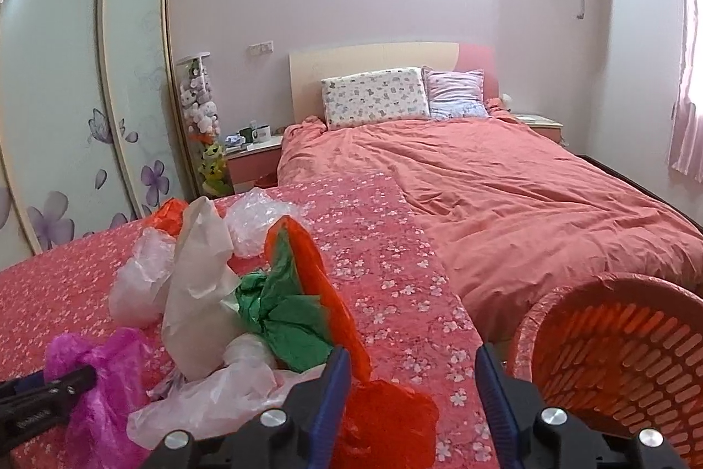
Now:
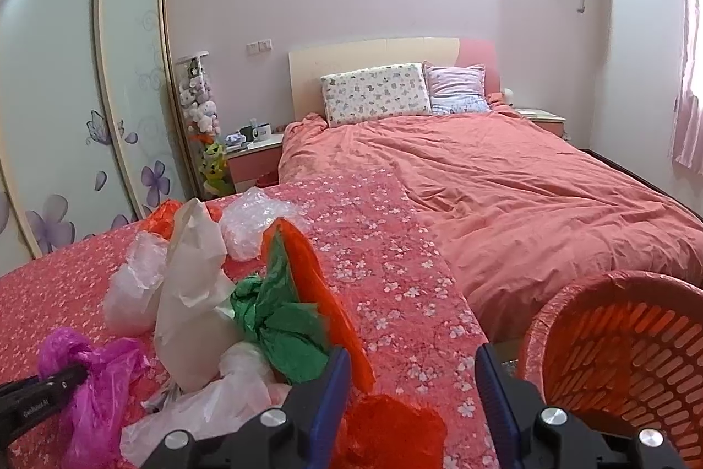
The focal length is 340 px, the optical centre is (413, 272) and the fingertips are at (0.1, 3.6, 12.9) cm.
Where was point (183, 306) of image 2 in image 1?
[192, 298]
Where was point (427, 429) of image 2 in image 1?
[420, 413]
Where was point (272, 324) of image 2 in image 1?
[275, 316]
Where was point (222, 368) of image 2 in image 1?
[227, 358]
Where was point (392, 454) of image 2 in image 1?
[387, 437]
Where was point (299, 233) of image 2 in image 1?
[304, 231]
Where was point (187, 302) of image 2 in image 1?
[195, 295]
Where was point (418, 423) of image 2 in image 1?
[412, 407]
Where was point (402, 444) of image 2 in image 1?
[396, 427]
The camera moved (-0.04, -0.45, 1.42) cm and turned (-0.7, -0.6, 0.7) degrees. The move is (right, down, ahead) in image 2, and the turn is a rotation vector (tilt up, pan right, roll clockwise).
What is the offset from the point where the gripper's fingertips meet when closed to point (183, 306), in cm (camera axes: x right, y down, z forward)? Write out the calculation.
Match in image 1: (192, 298)
Lens distortion: too large to triangulate
Depth by eye: about 17.4 cm
Right of the camera: about -14.1 cm
Down from the camera: about 2.1 cm
Offset = (right, down, depth) - fingertips = (-14.1, 2.1, 17.4) - (0.1, 3.6, 12.9) = (-14.2, -1.5, 4.5) cm
Between the fingers? no
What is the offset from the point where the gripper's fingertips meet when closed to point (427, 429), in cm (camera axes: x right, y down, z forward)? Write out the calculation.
Match in image 1: (420, 413)
Lens distortion: too large to triangulate
Depth by eye: about 13.6 cm
Right of the camera: about 0.6 cm
Down from the camera: about 6.8 cm
Offset = (right, down, depth) - fingertips = (0.6, 6.8, 13.6) - (0.1, 3.6, 12.9) = (0.5, 3.2, 0.7) cm
Between the fingers? no
